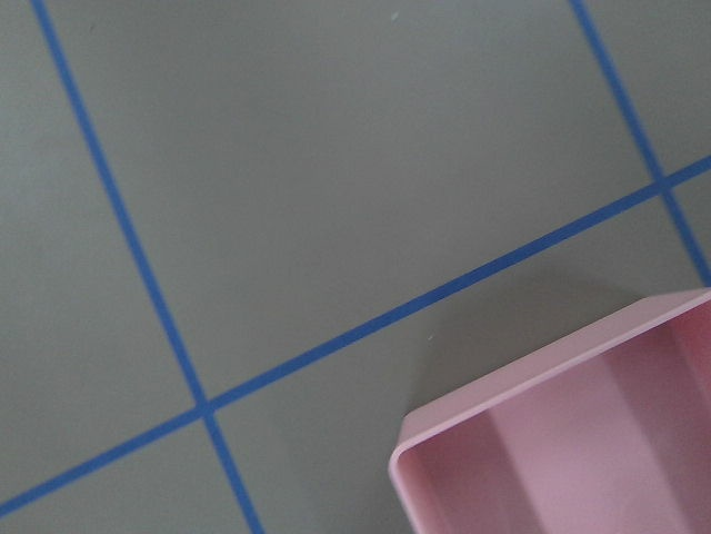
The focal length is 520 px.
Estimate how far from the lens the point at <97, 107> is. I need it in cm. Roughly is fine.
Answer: 43cm
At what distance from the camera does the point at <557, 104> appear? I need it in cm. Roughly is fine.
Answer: 42cm
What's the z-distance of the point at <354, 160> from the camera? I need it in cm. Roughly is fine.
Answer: 42cm
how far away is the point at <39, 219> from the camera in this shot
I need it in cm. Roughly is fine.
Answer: 43cm
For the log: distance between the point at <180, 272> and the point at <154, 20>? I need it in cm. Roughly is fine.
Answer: 21cm
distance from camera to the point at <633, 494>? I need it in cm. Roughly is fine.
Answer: 39cm
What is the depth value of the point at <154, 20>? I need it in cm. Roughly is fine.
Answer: 43cm
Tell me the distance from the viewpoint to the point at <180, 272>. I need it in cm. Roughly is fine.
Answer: 42cm
